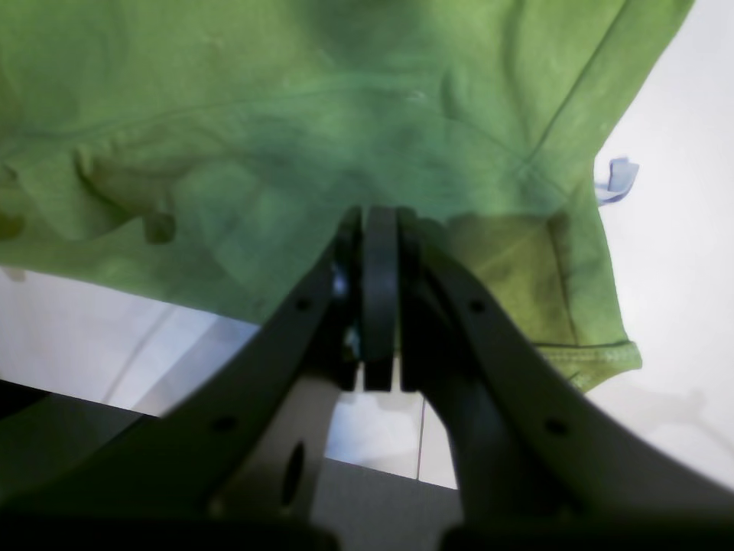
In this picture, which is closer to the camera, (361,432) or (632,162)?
(632,162)

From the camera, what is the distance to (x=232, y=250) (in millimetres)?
181

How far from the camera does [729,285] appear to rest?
140 millimetres

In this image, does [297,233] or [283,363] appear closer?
[283,363]

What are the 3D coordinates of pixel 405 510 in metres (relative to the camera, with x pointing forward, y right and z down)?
(0.215, 0.020, 0.121)

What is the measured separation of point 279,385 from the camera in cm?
6.7

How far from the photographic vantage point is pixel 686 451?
0.536 ft

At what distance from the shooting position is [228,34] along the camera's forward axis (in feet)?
0.488

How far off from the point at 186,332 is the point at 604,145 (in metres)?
0.201

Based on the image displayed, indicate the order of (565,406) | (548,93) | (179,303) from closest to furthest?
(565,406) < (548,93) < (179,303)

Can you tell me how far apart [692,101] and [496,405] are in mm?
129

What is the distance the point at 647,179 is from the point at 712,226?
0.028 meters

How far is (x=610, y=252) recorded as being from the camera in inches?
5.57

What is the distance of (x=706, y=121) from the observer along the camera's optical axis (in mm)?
127

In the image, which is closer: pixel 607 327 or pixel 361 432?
pixel 607 327

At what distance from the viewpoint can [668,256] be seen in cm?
14.3

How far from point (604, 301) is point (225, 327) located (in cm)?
16.2

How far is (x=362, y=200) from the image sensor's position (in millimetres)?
156

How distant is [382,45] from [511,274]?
0.088 m

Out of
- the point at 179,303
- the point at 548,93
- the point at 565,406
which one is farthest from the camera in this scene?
the point at 179,303

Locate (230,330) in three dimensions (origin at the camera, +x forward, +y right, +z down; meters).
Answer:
(0.202, -0.064, 0.026)

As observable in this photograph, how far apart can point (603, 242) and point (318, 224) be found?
104 mm

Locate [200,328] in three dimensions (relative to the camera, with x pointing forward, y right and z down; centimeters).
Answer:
(21.1, -8.2, 2.6)
